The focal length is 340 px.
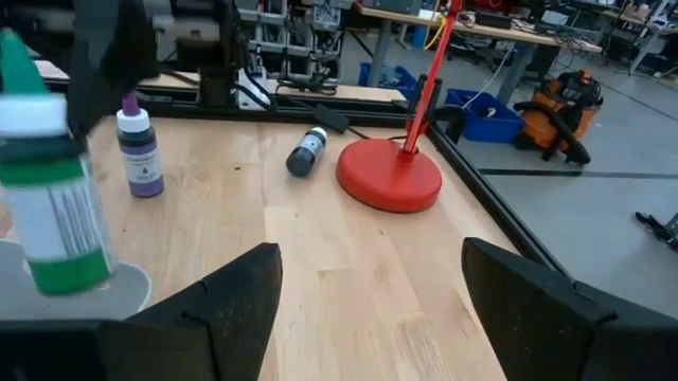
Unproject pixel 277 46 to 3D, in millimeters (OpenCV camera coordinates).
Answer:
(-374, -874, 2010)

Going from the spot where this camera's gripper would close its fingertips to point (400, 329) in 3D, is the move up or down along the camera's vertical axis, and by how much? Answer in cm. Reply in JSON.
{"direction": "down", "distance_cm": 10.2}

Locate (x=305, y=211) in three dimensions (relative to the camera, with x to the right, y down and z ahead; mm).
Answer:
(-41, 21, 403)

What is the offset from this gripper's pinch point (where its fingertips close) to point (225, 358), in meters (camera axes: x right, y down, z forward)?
(-0.032, 0.013, -0.045)

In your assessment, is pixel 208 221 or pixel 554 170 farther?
pixel 554 170

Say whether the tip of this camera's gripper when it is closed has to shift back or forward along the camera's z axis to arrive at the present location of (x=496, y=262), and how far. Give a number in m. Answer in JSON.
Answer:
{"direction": "back", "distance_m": 0.023}

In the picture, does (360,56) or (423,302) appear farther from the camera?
(360,56)

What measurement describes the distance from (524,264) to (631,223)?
2662 millimetres

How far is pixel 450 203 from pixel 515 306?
0.40 meters

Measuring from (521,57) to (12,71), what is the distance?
3.21 m

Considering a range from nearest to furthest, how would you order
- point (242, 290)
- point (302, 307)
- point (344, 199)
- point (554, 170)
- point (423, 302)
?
point (242, 290)
point (302, 307)
point (423, 302)
point (344, 199)
point (554, 170)

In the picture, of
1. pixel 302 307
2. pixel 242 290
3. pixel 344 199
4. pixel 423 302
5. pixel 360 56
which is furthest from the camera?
pixel 360 56

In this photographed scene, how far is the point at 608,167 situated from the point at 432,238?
3053 millimetres

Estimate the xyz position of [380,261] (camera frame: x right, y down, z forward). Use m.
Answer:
(0.043, 0.072, 0.361)

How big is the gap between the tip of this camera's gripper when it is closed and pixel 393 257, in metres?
0.27

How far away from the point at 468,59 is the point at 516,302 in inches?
188.13

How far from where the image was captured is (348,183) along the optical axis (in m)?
0.44

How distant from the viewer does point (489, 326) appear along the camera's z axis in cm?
9.0

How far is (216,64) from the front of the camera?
0.48 m

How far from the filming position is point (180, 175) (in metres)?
0.42

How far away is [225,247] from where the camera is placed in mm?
341

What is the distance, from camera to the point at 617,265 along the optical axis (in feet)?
5.73

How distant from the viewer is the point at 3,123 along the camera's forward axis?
0.14 meters

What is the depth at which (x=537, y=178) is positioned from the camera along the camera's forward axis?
92.07 inches

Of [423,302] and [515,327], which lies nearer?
[515,327]

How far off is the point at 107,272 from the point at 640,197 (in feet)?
10.25

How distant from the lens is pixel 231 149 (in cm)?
47.8
